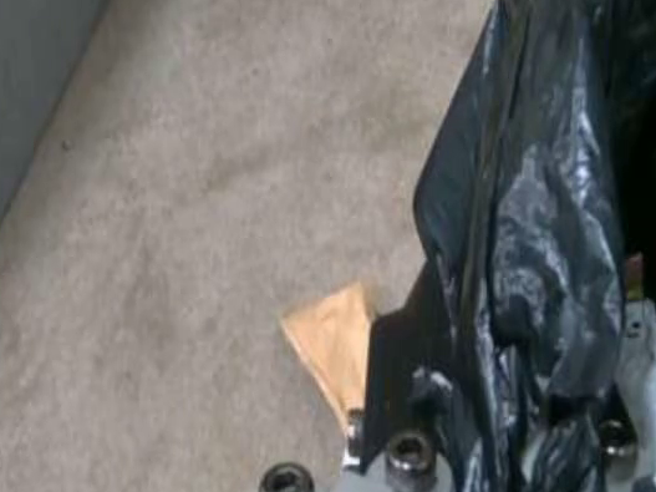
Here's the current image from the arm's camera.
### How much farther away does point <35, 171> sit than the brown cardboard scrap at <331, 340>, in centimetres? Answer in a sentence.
The range offset of point <35, 171> beyond the brown cardboard scrap at <331, 340> is 25.9cm.

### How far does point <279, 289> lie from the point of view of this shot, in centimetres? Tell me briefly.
The depth of point <279, 289> is 52.5cm.

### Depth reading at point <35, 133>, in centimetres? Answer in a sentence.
Seen from the camera, point <35, 133> lies at a depth of 67.6cm.

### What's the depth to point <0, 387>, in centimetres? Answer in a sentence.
Seen from the camera, point <0, 387> lies at a depth of 53.1cm.

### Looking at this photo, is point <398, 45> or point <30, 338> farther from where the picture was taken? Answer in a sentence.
Of point <398, 45> and point <30, 338>, the camera is farther from point <398, 45>.

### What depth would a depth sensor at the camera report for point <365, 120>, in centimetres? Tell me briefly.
The image puts point <365, 120> at a depth of 61.8cm.

